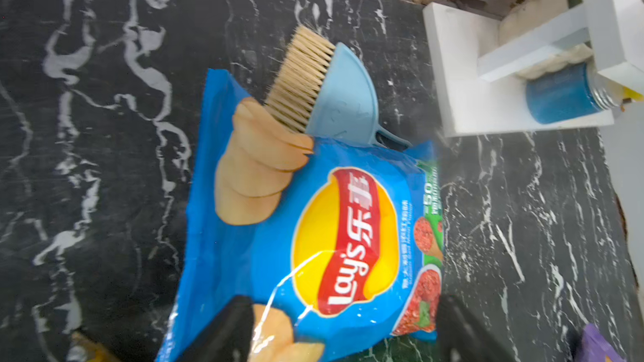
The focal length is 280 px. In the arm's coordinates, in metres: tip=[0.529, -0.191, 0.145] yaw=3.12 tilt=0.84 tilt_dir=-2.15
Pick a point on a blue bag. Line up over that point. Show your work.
Blue bag: at (310, 237)
Going straight down, the gripper lands at: (299, 283)
Offset right in the picture ≈ 0.005 m
Offset up in the picture ≈ 0.019 m
Picture right, in the arm's axes = (cos(yaw), sin(yaw)) = (cos(3.12), sin(3.12)) = (-1.000, 0.022)
Picture up, in the arm's axes = (-sin(yaw), cos(yaw)) = (-0.022, -1.000)
Move = offset right * picture right + offset up * picture up = 0.005 * (-1.000, 0.022) + 0.019 * (-0.022, -1.000) = (-0.005, -0.019) m
Goal = tip + move = (0.529, -0.191) + (-0.005, -0.019) = (0.524, -0.210) m
Distance to move = sqrt((-0.005)^2 + (-0.019)^2) = 0.01965 m
Already lined up (within 0.02 m)? 0.01965 < 0.02, so yes
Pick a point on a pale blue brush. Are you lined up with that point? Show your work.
Pale blue brush: at (345, 93)
Going straight down, the gripper lands at: (299, 283)
Offset right in the picture ≈ 0.070 m
Offset up in the picture ≈ 0.133 m
Picture right, in the arm's axes = (cos(yaw), sin(yaw)) = (cos(3.12), sin(3.12)) = (-1.000, 0.022)
Picture up, in the arm's axes = (-sin(yaw), cos(yaw)) = (-0.022, -1.000)
Move = offset right * picture right + offset up * picture up = 0.070 * (-1.000, 0.022) + 0.133 * (-0.022, -1.000) = (-0.073, -0.131) m
Goal = tip + move = (0.529, -0.191) + (-0.073, -0.131) = (0.456, -0.322) m
Distance to move = sqrt((-0.073)^2 + (-0.131)^2) = 0.150 m
Lined up (within 0.02 m)? 0.150 >= 0.02, so no
